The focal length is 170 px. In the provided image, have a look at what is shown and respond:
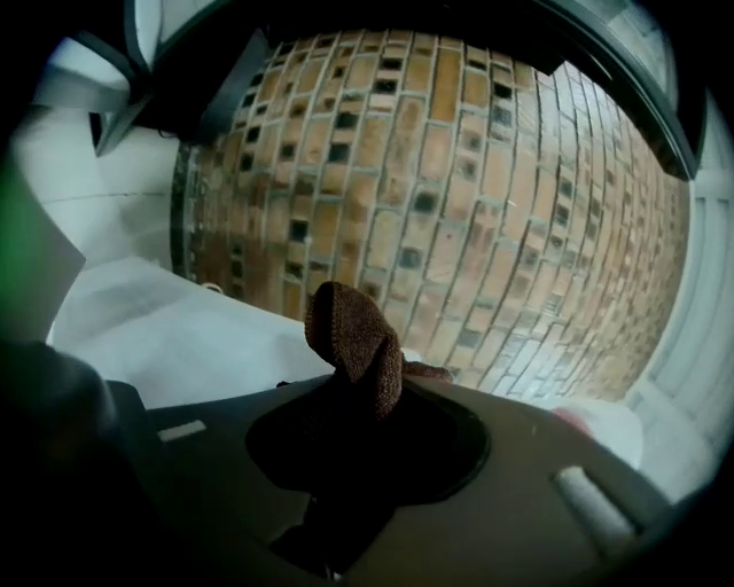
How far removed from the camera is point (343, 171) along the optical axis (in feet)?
0.95

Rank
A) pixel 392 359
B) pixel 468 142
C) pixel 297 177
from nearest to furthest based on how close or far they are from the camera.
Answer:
pixel 392 359 → pixel 468 142 → pixel 297 177

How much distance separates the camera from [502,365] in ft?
1.17

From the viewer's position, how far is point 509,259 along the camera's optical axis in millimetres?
285

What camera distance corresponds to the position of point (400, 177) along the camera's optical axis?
0.913 ft

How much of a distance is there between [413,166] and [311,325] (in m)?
0.31

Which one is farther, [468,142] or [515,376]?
[515,376]

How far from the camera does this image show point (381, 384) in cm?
7.5

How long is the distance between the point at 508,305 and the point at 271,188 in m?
0.57

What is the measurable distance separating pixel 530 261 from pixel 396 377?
1.265 feet

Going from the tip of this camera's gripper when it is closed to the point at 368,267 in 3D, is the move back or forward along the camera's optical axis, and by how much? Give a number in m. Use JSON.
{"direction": "forward", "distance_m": 0.232}

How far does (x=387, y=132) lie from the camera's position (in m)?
0.26

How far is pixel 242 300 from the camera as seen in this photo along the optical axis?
42.2 centimetres

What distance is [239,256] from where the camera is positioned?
15.01 inches

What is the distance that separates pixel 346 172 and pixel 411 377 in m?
0.34

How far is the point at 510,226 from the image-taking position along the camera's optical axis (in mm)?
266

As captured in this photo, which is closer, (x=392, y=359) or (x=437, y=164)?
(x=392, y=359)

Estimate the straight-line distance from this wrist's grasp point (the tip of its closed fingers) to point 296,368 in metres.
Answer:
0.08

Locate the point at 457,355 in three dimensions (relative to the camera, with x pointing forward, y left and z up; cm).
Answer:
(36.7, -20.5, -15.8)

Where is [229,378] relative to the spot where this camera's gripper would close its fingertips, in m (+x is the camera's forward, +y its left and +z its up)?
(0.010, 0.115, -0.026)

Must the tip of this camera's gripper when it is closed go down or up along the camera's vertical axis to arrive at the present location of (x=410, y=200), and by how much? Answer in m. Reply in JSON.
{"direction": "up", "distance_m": 0.213}

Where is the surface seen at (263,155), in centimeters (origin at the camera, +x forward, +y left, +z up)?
(29.8, 24.1, 30.3)

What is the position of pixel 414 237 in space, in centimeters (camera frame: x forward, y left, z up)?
(30.7, -8.3, 9.4)

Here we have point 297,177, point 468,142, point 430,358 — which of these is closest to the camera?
point 468,142

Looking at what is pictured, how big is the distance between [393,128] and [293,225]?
0.28 m

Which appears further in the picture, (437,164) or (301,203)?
(301,203)

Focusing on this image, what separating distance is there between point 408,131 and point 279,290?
17.13 inches
